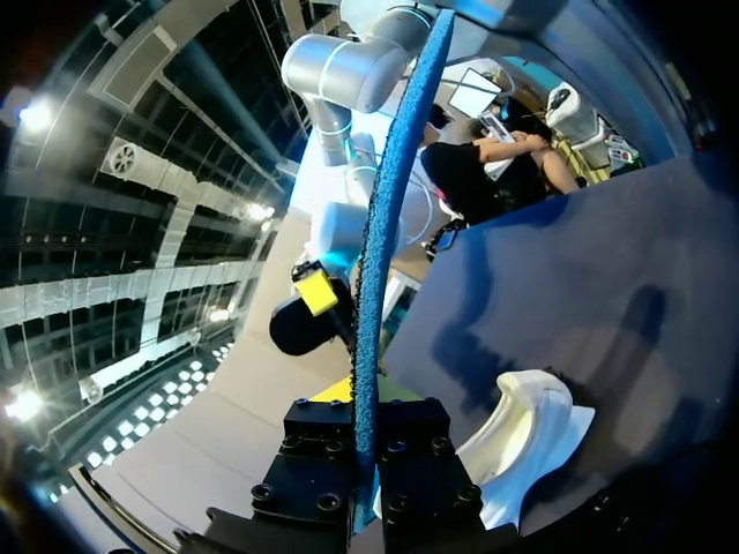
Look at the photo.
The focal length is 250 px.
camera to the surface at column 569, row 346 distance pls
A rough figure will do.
0.2m.
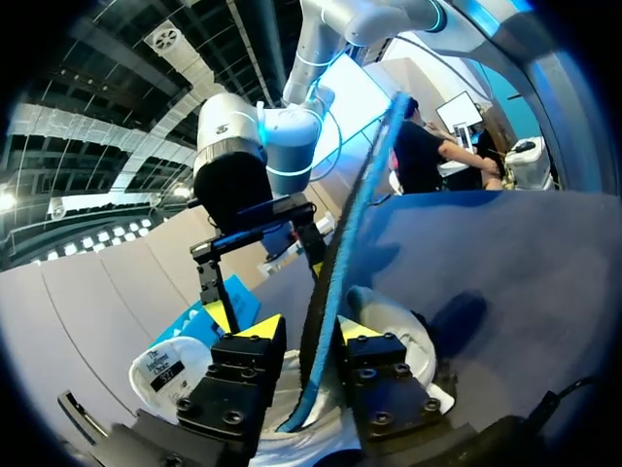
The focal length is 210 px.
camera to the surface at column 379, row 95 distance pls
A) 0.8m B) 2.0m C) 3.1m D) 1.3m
D)
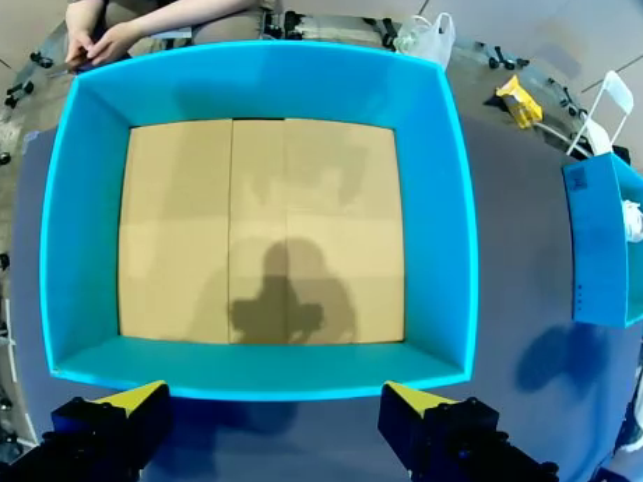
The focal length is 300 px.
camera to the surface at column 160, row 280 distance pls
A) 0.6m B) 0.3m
B)
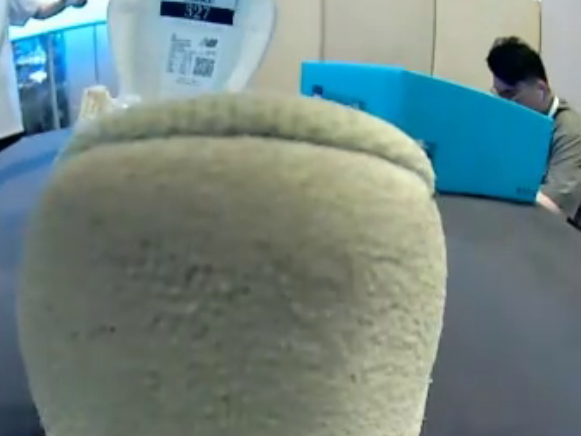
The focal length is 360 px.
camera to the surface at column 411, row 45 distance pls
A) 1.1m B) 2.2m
B)
